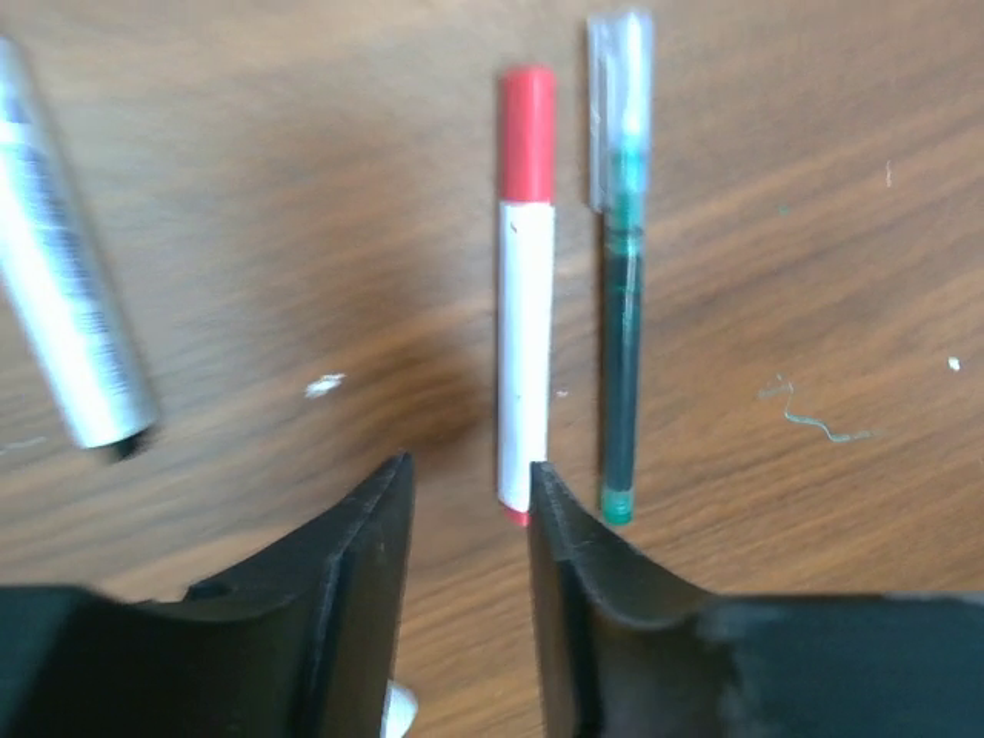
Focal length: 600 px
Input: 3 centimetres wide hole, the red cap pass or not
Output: Yes.
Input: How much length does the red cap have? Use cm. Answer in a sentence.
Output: End to end, the red cap spans about 3.0 centimetres.
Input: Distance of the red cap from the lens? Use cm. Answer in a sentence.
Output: The red cap is at a depth of 14.1 centimetres.
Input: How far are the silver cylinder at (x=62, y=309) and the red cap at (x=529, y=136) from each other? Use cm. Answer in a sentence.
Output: From the silver cylinder to the red cap it is 11.2 centimetres.
